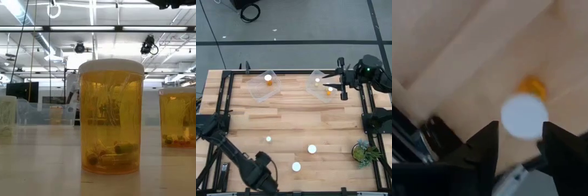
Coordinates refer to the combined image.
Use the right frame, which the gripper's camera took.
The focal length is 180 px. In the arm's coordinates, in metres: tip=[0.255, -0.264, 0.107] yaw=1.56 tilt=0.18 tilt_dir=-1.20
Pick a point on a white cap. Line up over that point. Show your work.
White cap: pixel (524, 115)
Spot straight below the gripper: (528, 91)
Error right in the image ≈ -0.003 m
Error up in the image ≈ -0.025 m
Image right, in the arm's axes = (cos(yaw), sin(yaw)) = (cos(1.56), sin(1.56)) = (0.011, 1.000)
Image up, in the arm's axes = (-sin(yaw), cos(yaw)) = (-1.000, 0.011)
Move = error right × image right + error up × image up = -0.003 × (0.011, 1.000) + (-0.025) × (-1.000, 0.011) = (0.025, -0.003) m
Target = tip + move = (0.255, -0.264) + (0.025, -0.003) = (0.280, -0.267) m
Length of the move = √(0.025² + (-0.003)²) = 0.025 m
Lined up before moving (within 0.02 m)? 0.025 ≥ 0.02, so no
